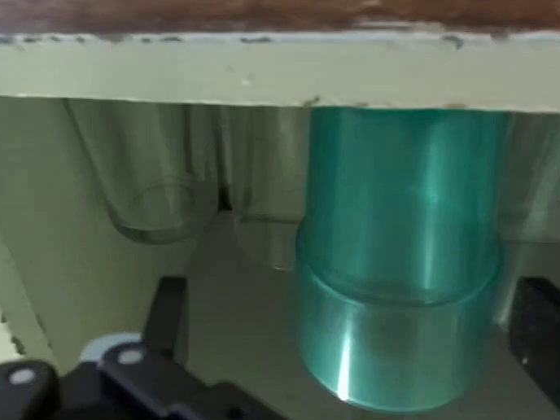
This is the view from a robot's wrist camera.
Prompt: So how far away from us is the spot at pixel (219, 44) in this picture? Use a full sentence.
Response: From where the picture was taken, the spot at pixel (219, 44) is about 6.9 in away.

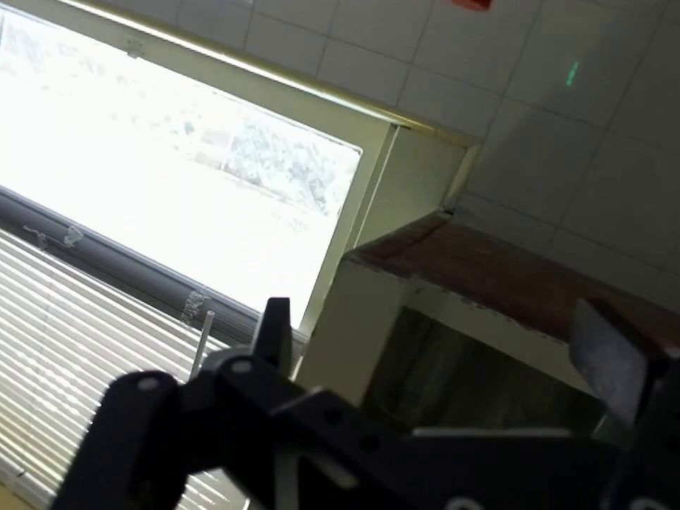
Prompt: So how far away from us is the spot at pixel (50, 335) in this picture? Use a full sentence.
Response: From where the picture was taken, the spot at pixel (50, 335) is about 34.7 in away.

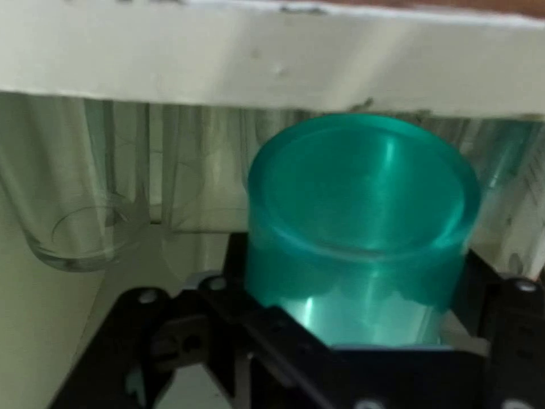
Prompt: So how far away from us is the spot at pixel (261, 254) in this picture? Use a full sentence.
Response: From where the picture was taken, the spot at pixel (261, 254) is about 5.3 in away.

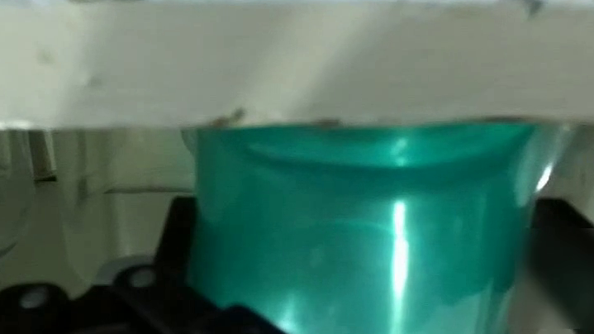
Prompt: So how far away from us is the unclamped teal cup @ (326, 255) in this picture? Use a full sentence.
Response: From where the picture was taken, the unclamped teal cup @ (326, 255) is about 5.4 in away.

